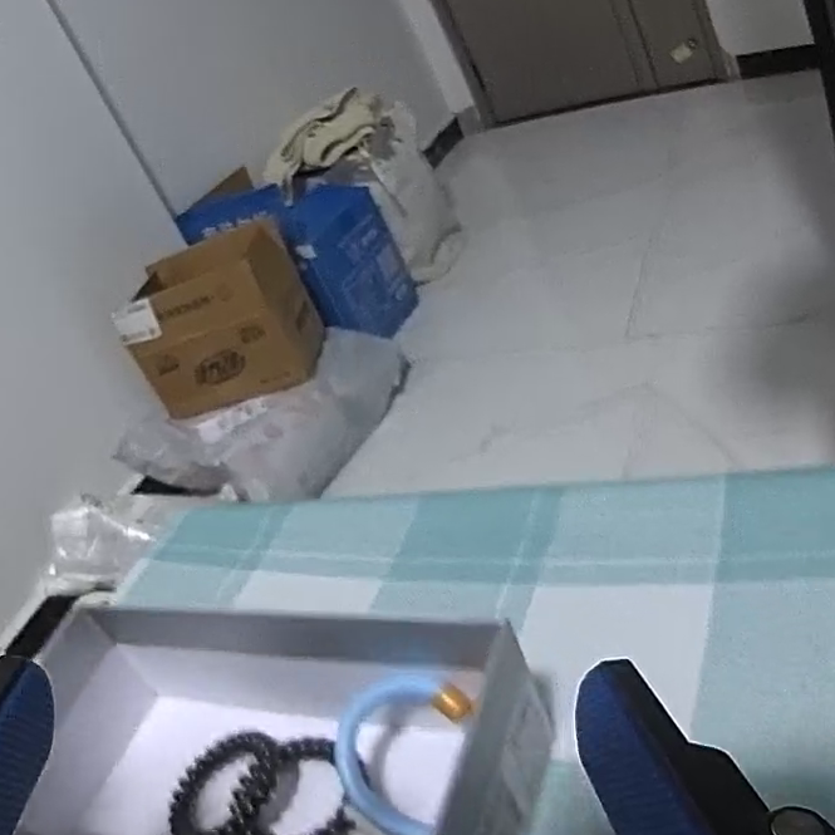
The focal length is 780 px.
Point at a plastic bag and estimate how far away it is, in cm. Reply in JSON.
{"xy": [273, 448], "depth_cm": 109.0}
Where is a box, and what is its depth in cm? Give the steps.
Location: (224, 324)
Edges: (139, 364), (303, 286)
Size in the image = √((303 − 139)² + (364 − 286)²) = 182 px
Real size ≈ 28.5 cm
Depth = focal length × real size ÷ size in the image = 780 × 28.5 ÷ 182 = 122.1 cm
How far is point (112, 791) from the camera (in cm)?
28.8
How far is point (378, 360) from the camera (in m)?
1.242
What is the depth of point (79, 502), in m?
1.141
